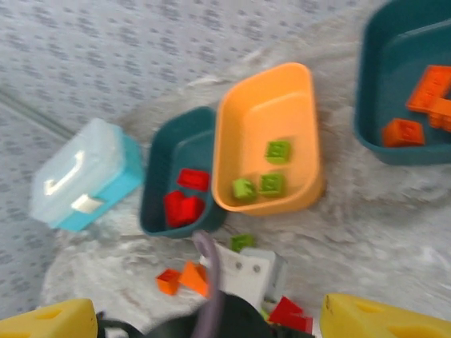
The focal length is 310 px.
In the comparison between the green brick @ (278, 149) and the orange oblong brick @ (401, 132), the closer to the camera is the orange oblong brick.
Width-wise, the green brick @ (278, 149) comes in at 37 millimetres.
